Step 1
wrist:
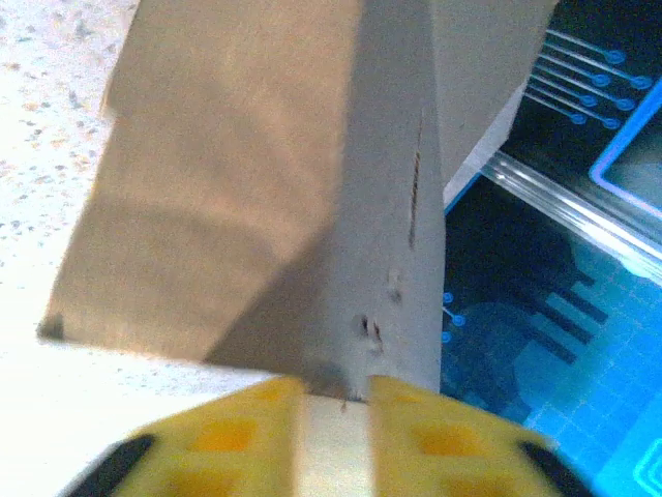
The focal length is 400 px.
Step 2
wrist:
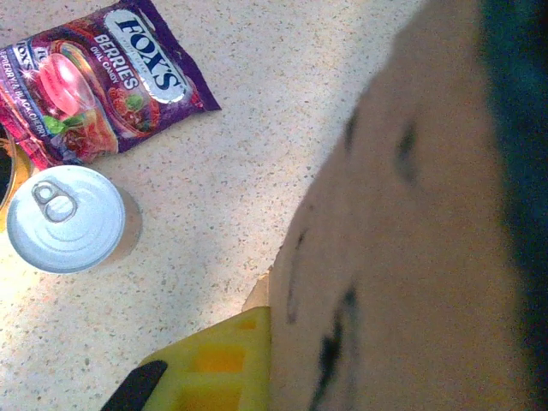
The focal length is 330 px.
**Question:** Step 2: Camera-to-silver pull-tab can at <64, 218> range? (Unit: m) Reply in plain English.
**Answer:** About 0.229 m from the camera.

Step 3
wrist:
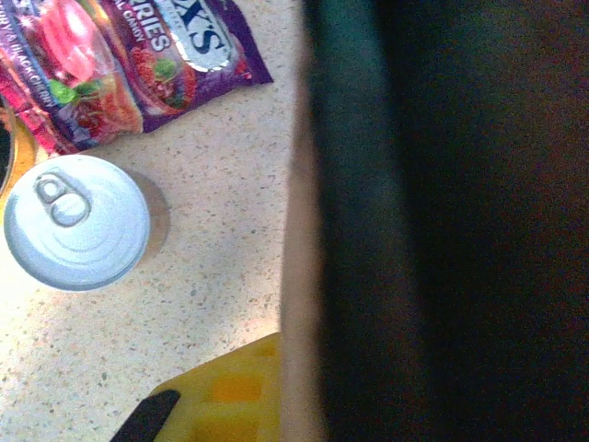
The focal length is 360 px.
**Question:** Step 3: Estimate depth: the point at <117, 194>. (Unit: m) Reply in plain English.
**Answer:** About 0.198 m from the camera.

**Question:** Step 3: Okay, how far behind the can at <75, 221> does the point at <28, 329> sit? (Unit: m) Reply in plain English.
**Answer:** It's 0.051 m farther away.

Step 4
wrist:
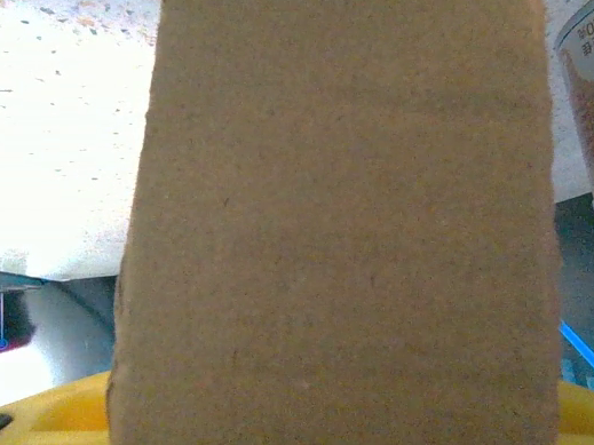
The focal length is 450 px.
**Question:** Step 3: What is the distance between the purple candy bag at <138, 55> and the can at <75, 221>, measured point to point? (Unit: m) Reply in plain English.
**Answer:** Around 0.111 m.

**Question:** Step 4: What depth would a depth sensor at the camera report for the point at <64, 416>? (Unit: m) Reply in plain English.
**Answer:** Close to 0.065 m.

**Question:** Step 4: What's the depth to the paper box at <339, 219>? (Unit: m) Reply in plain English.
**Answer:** That's 0.051 m.

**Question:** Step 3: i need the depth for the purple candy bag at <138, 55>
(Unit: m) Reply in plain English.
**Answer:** Roughly 0.225 m from the viewpoint.

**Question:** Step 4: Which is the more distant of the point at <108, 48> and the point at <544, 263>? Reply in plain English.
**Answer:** The farther one is the point at <108, 48>.

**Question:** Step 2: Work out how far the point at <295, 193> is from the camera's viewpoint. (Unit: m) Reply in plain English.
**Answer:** That's 0.325 m.

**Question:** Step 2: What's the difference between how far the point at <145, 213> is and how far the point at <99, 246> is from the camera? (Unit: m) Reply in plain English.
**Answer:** Something like 0.066 m.

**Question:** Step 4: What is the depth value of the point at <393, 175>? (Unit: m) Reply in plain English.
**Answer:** It's roughly 0.051 m from the lens.

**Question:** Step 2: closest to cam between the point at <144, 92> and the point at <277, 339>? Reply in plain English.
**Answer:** The point at <277, 339> is the nearer one.

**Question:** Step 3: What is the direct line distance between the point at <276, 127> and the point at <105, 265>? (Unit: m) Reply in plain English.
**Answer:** About 0.152 m, straight-line.

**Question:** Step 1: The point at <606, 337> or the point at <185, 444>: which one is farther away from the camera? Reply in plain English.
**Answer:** The point at <606, 337> is the more distant one.

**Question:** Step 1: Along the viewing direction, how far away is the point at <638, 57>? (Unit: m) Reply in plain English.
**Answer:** The depth is 0.443 m.

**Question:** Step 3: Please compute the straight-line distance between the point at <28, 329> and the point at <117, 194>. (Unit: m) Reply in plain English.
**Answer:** approx 0.135 m

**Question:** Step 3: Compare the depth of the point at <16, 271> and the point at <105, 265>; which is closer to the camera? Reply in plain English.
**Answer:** It looks like the point at <105, 265> is nearer.

